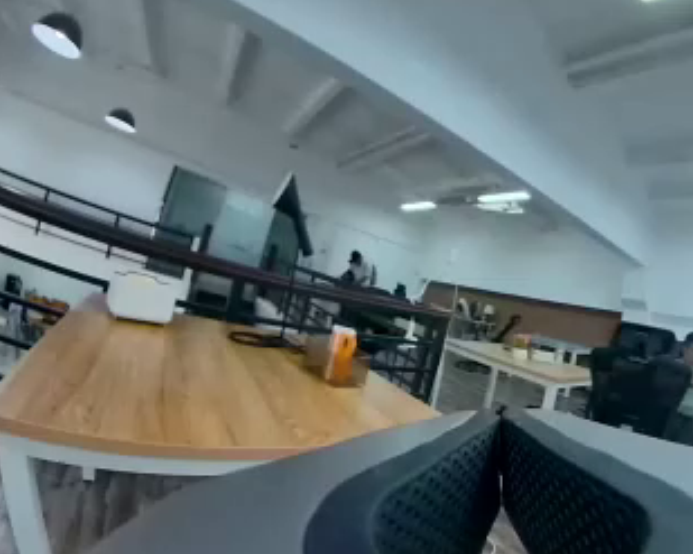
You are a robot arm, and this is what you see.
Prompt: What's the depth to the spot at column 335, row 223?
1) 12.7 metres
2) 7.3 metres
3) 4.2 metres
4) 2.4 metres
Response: 2)

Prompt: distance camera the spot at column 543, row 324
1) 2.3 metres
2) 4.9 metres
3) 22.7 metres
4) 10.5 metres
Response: 2)

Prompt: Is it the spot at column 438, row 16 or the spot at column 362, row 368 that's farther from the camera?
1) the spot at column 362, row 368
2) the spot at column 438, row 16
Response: 2)

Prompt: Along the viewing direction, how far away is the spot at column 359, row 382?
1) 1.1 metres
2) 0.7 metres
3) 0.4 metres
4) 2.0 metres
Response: 1)

